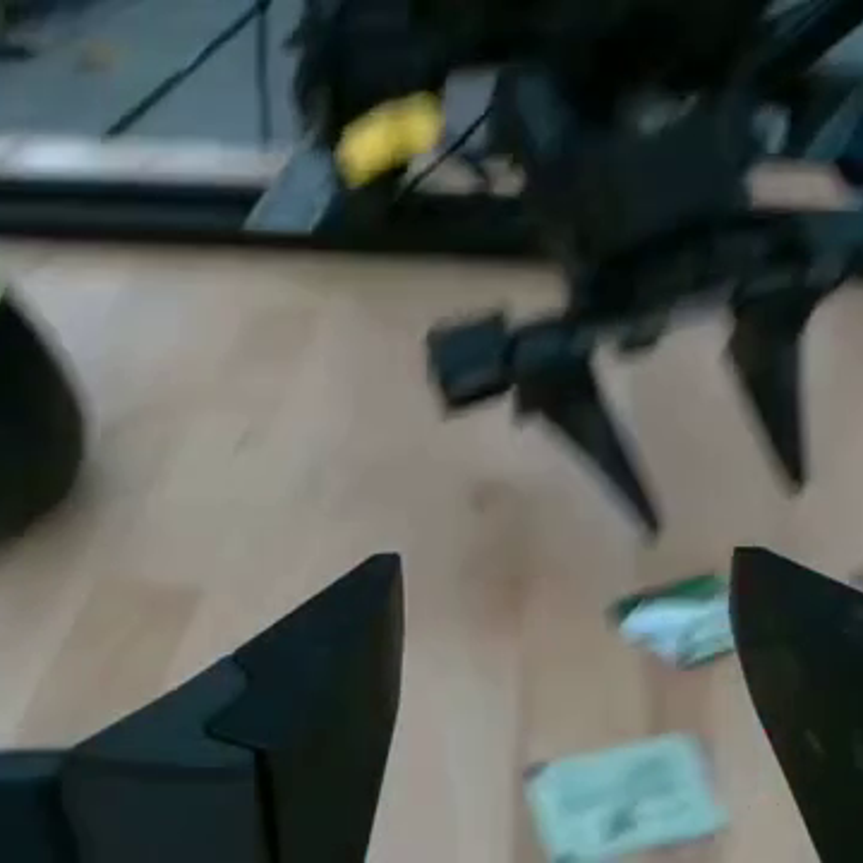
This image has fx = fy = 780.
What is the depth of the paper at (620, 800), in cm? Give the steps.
Actual size ≈ 6.1 cm
Edges: (538, 820), (706, 781)
Apparent size = √((706 - 538)² + (820 - 781)²) = 172 px
Distance from the camera = focal length · actual size / apparent size = 780 · 6.1 / 172 = 27.7 cm
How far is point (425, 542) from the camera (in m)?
0.353
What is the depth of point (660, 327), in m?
0.302
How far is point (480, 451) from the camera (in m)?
0.398
